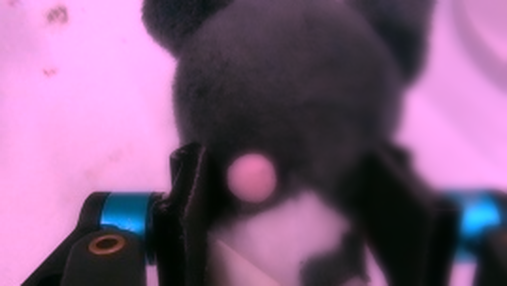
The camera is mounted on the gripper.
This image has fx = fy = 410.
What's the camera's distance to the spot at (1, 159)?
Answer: About 23.7 cm.
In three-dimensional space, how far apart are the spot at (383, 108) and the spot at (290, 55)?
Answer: About 2.5 cm.
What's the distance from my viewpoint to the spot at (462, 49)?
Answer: About 21.3 cm.
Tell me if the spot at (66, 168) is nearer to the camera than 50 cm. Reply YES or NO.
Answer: YES.
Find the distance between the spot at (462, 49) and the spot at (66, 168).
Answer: About 22.0 cm.
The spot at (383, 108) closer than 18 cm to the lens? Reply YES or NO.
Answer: YES.
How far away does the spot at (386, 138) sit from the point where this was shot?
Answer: About 9.9 cm.
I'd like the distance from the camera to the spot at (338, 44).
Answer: About 9.0 cm.
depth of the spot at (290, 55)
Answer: About 8.8 cm.
